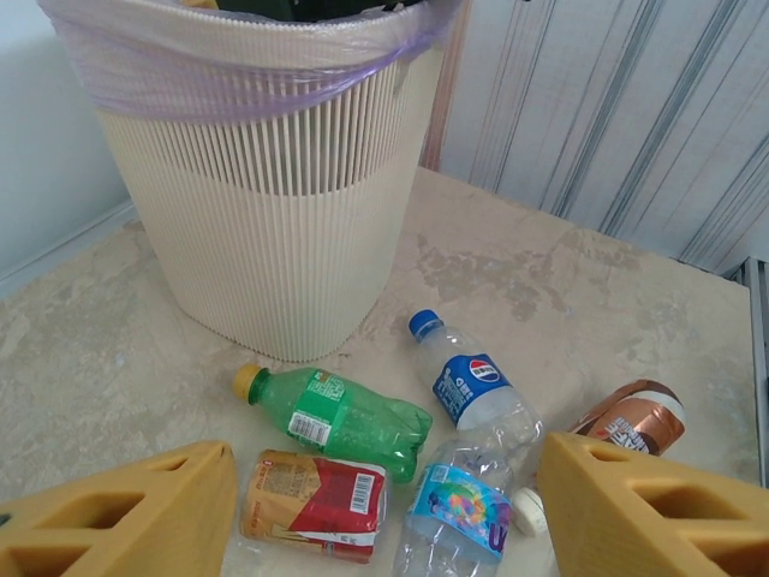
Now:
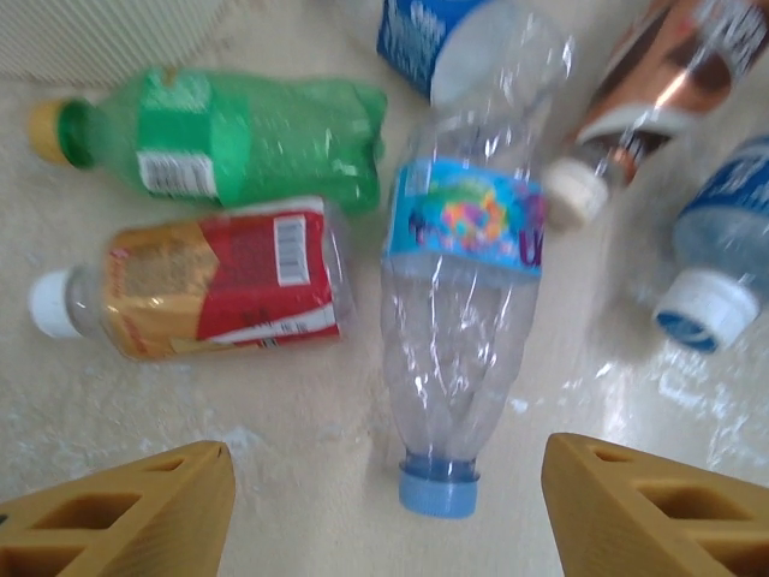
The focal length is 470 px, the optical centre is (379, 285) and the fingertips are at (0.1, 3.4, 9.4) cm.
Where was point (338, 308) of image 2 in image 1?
[376, 537]
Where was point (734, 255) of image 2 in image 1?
out of view
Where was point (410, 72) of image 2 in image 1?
[448, 407]
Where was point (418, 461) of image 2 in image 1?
out of view
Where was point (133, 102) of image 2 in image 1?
[302, 384]
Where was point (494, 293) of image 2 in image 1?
[469, 564]
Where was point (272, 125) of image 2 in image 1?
[369, 419]
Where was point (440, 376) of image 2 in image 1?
out of view
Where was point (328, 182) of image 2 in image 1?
[388, 459]
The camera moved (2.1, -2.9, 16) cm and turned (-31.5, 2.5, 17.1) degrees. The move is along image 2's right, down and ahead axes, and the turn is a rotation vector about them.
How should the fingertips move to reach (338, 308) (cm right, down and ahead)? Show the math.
Match in image 1: (376, 537)
Lens distortion: too large to triangulate
Depth by eye ≈ 17.6 cm
Right of the camera = (x − centre x) × depth / focal length = (338 − 379) × 17.6 / 470 = -1.5 cm
Down from the camera = (y − centre y) × depth / focal length = (308 − 285) × 17.6 / 470 = 0.9 cm
Offset = (right, down, depth) − fingertips = (-1.5, 0.9, 17.6) − (0.1, 3.4, 9.4) = (-1.6, -2.5, 8.2) cm
Would the fingertips close on that exact spot? no
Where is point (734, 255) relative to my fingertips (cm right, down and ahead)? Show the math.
Match in image 1: out of view, so can't triangulate
Depth by eye ≈ 19.2 cm
Right of the camera ≈ 14.7 cm
Down from the camera ≈ -1.2 cm
Offset = (right, down, depth) − fingertips = (14.7, -1.2, 19.2) − (0.1, 3.4, 9.4) = (14.6, -4.6, 9.8) cm
Would the fingertips close on that exact spot? no
